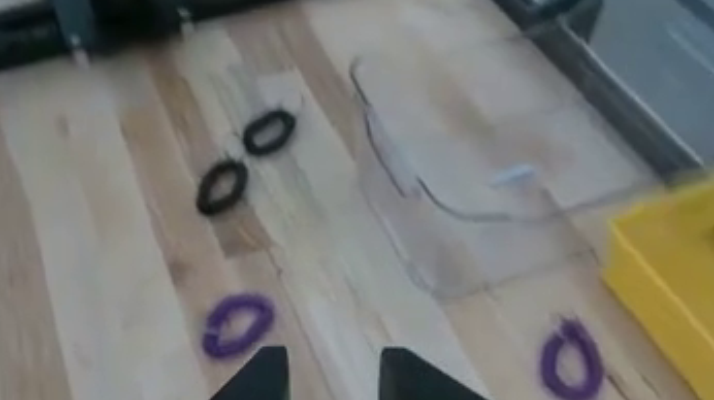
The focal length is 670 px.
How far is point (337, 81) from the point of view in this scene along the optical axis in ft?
2.07

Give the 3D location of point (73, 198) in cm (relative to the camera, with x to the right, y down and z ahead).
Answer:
(-22.9, -0.2, 52.0)

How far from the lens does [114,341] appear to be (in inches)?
17.47

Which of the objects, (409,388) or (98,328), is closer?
(409,388)

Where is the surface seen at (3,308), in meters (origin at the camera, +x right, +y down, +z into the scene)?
(-0.255, 0.077, 0.451)

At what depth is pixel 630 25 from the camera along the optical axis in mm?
617

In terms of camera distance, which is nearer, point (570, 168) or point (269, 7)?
point (570, 168)

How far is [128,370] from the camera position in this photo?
43.1cm

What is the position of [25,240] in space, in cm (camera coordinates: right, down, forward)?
(-25.6, 3.0, 49.1)

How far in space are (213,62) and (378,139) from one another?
181 mm

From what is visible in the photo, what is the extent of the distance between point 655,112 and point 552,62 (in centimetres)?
11.0

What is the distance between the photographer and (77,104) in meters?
0.59

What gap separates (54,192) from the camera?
524mm

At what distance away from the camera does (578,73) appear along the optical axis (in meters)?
0.65

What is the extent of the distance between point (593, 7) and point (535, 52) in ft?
0.21

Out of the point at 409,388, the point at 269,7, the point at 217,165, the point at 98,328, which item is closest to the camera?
the point at 409,388

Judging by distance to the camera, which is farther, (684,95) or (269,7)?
(269,7)

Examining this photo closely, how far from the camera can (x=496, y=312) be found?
48.5cm

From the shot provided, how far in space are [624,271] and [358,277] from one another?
0.591 feet

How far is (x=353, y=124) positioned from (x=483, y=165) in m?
0.12

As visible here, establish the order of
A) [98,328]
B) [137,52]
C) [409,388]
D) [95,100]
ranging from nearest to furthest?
[409,388] → [98,328] → [95,100] → [137,52]

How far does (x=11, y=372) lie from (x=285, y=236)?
219 mm

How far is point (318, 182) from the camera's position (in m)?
0.55
